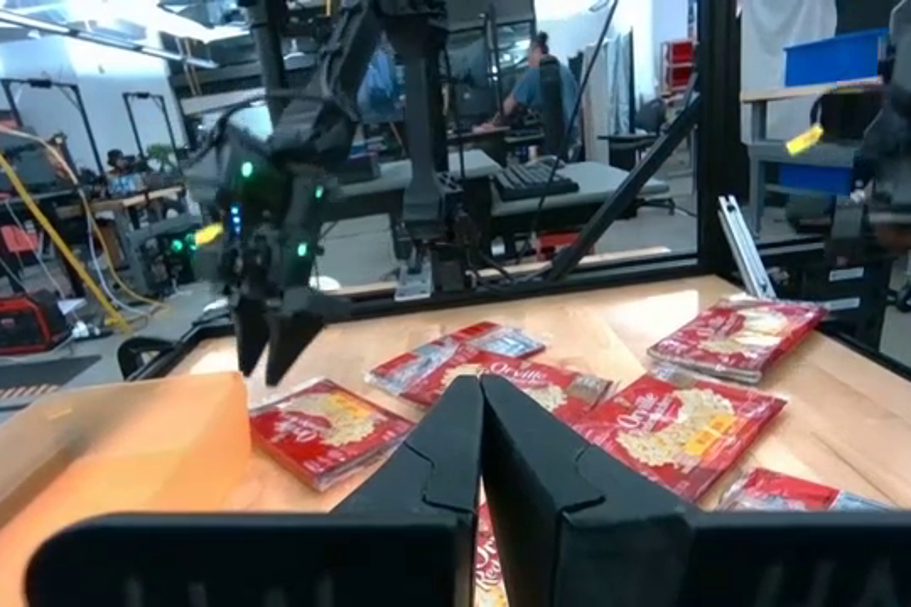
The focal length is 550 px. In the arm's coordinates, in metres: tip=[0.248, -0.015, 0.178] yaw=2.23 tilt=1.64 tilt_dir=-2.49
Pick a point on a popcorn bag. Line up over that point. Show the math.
Popcorn bag: at (321, 429)
Going straight down, the gripper lands: below the image
Error right in the image ≈ -0.135 m
Error up in the image ≈ 0.319 m
Image right, in the arm's axes = (cos(yaw), sin(yaw)) = (cos(2.23), sin(2.23)) = (-0.612, 0.790)
Image up, in the arm's axes = (-sin(yaw), cos(yaw)) = (-0.790, -0.612)
Move = error right × image right + error up × image up = -0.135 × (-0.612, 0.790) + 0.319 × (-0.790, -0.612) = (-0.169, -0.302) m
New position = tip + move = (0.248, -0.015) + (-0.169, -0.302) = (0.079, -0.317) m
Length of the move = √((-0.169)² + (-0.302)²) = 0.346 m
Lined up to begin with (within 0.02 m)? 0.346 ≥ 0.02, so no
